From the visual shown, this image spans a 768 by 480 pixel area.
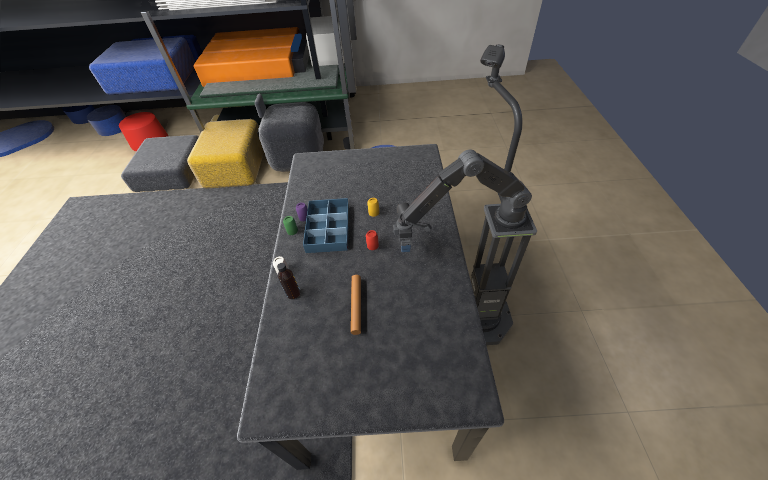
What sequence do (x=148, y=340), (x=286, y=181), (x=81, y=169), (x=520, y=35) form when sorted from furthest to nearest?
1. (x=520, y=35)
2. (x=81, y=169)
3. (x=286, y=181)
4. (x=148, y=340)

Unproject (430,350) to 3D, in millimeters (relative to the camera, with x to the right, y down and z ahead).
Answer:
(175, 416, 1349)

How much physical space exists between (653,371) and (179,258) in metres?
3.184

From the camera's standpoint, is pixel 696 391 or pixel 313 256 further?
pixel 696 391

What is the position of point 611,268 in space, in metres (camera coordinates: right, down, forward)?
(1.571, 0.197, 2.476)

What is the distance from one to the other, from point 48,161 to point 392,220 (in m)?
4.019

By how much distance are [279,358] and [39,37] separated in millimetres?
4499

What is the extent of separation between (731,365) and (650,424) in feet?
2.143

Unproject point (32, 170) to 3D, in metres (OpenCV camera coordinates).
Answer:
(-3.517, -0.695, 3.588)

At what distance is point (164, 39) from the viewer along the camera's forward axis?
3401 mm

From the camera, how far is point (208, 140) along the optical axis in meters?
3.145

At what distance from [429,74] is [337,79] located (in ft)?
5.209

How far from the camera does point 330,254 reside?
1678 mm

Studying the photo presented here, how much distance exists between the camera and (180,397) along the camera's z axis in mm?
2024

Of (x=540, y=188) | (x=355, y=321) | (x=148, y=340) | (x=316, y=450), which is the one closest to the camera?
(x=355, y=321)

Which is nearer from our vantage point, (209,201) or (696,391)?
(696,391)

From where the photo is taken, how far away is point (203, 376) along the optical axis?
2.097m

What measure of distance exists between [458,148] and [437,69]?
1417 mm

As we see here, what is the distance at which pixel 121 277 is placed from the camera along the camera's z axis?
8.554ft

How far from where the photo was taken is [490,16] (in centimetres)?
388.0

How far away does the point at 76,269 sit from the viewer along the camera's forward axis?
267.9 cm

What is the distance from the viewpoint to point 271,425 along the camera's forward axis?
1.207 metres
